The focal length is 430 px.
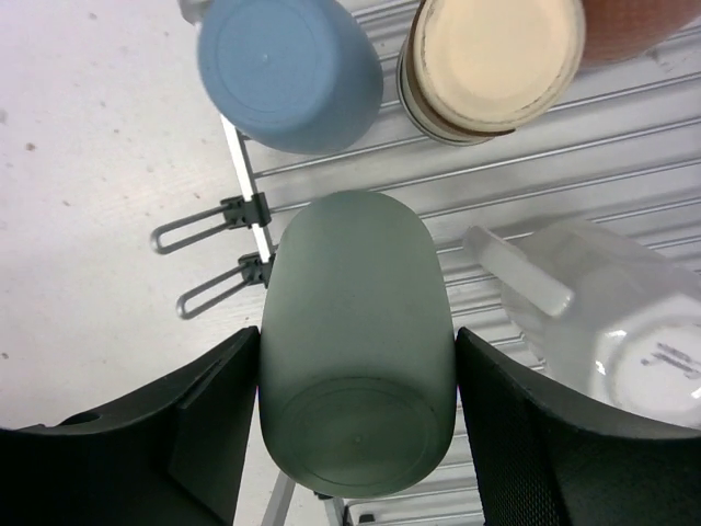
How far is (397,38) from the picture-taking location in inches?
11.11

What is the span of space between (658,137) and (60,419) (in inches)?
21.43

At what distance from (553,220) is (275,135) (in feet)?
0.74

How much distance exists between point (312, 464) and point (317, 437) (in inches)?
0.40

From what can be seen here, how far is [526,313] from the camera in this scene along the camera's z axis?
219mm

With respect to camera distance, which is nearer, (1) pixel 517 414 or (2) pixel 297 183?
(1) pixel 517 414

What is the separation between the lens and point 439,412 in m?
0.11

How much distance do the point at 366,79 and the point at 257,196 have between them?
0.10m

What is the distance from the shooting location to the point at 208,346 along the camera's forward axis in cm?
36.3

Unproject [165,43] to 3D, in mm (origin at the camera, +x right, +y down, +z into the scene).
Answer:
(-134, -157, 295)

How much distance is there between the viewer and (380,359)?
109mm

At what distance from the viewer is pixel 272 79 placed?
0.505ft

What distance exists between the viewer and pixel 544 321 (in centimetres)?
20.1

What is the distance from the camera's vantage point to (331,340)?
0.11 metres

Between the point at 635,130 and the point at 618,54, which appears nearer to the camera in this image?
the point at 618,54

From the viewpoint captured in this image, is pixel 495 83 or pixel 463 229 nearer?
pixel 495 83

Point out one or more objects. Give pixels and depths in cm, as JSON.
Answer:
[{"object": "rack", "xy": [613, 164], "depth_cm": 29.6}, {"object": "salmon-pink cup", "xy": [646, 20], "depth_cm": 17.2}, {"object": "cream-tan cup", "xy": [493, 60], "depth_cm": 16.6}, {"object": "light blue cup", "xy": [286, 71], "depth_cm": 15.3}, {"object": "green cup", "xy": [356, 362], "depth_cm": 10.8}, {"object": "white cup", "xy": [613, 329], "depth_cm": 16.8}]

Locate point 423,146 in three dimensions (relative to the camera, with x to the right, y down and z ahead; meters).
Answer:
(0.045, -0.087, 0.302)
